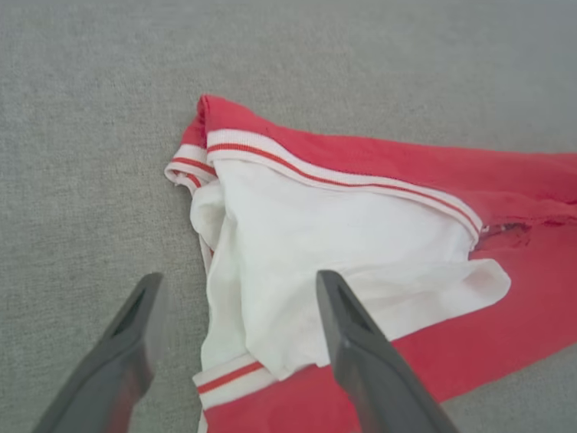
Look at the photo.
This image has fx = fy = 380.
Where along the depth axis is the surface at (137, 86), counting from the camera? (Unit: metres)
Around 0.23m.
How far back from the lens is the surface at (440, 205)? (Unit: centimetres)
Around 22cm.
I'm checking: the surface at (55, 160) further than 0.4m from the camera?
Nope.
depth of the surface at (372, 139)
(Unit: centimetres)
Around 24cm.
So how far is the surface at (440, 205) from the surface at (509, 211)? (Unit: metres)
Around 0.05m.
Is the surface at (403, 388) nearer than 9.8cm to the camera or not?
Yep.
